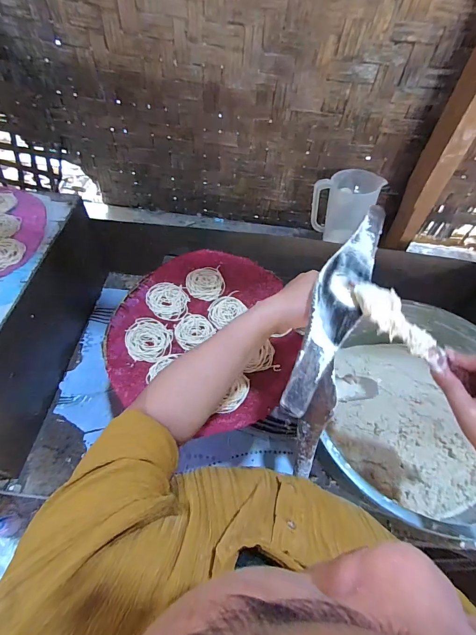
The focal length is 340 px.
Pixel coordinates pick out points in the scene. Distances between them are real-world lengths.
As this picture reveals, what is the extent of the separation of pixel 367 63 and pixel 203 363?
2.039ft

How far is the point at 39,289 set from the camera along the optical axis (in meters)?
0.621

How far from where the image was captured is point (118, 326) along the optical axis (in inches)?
22.46

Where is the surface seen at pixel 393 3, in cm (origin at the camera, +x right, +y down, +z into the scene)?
(25.1, -50.5, 54.1)

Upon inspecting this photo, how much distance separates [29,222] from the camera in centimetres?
66.7

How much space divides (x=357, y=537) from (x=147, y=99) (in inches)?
32.93

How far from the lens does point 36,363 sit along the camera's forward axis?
63.5 cm

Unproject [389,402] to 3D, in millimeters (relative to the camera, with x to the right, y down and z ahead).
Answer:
(298, 167, 660)

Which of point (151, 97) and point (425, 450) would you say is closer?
point (425, 450)

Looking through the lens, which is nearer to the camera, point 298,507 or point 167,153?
point 298,507

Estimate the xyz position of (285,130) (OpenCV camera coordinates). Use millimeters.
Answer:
(104, -405, 729)

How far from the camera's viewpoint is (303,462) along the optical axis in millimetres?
464

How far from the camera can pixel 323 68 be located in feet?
2.039

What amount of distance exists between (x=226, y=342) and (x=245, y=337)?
2.2 cm

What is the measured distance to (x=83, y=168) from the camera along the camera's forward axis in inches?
35.12

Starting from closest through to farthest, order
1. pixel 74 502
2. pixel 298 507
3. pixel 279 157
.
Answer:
pixel 74 502
pixel 298 507
pixel 279 157

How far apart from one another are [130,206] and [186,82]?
1.300 feet

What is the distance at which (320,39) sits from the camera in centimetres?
58.6

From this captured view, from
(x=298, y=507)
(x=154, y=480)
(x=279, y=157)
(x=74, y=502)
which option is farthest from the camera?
(x=279, y=157)

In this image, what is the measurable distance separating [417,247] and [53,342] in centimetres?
93.2

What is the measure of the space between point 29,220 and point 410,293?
35.21 inches

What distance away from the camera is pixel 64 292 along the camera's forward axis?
703 millimetres

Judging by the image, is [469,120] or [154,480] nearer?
[154,480]
